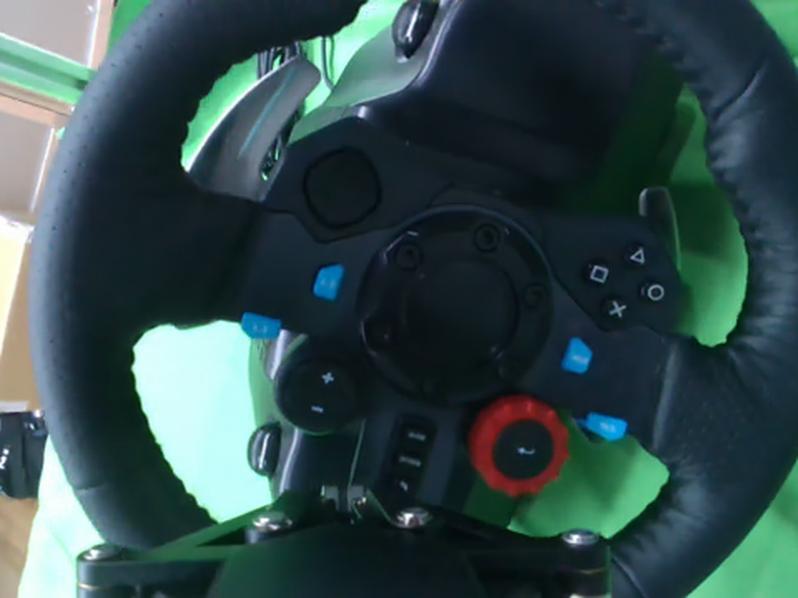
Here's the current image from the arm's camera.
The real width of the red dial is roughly 1.3 inches.
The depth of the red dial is 10.4 inches.
